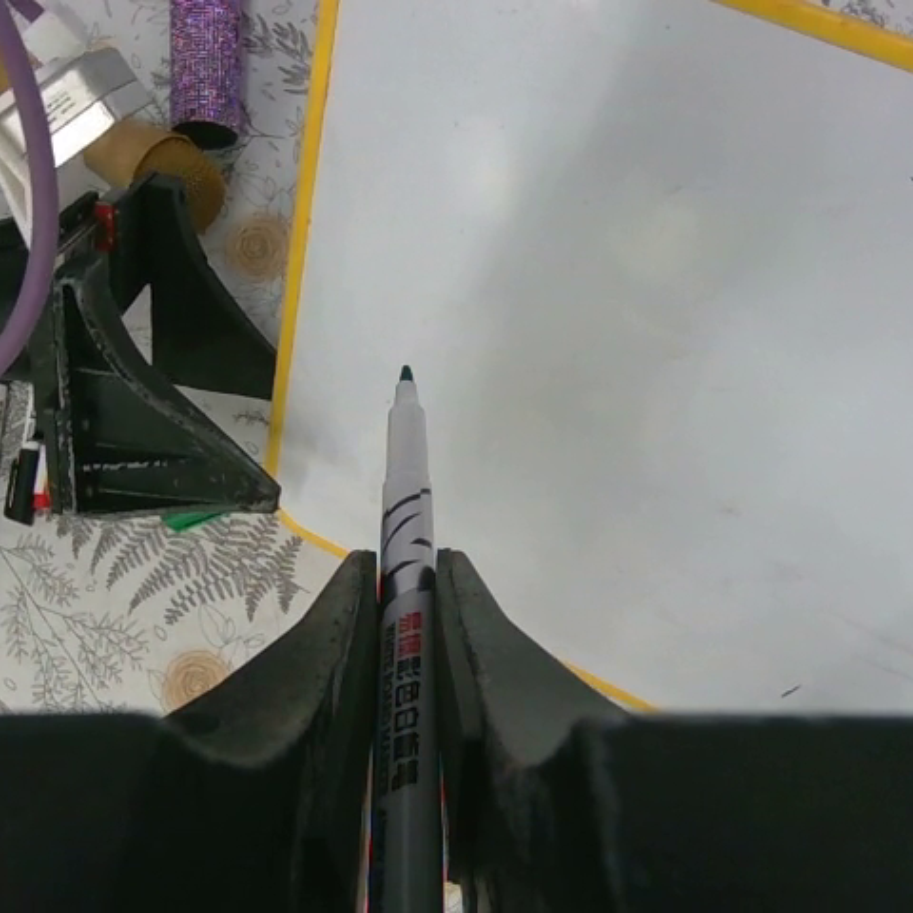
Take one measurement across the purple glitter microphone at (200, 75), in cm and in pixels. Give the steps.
Real size ≈ 3.6 cm
Edges: (172, 75), (242, 75)
Size in the image = 242 - 172 = 70 px
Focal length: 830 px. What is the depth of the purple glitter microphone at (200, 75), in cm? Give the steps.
Distance from the camera = focal length · real size / size in the image = 830 · 3.6 / 70 = 42.7 cm
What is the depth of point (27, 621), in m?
0.445
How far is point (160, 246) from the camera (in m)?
0.378
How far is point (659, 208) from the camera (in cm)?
24.0
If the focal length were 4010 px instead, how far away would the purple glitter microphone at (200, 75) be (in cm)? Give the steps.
Distance from the camera = focal length · real size / size in the image = 4010 · 3.6 / 70 = 206.2 cm
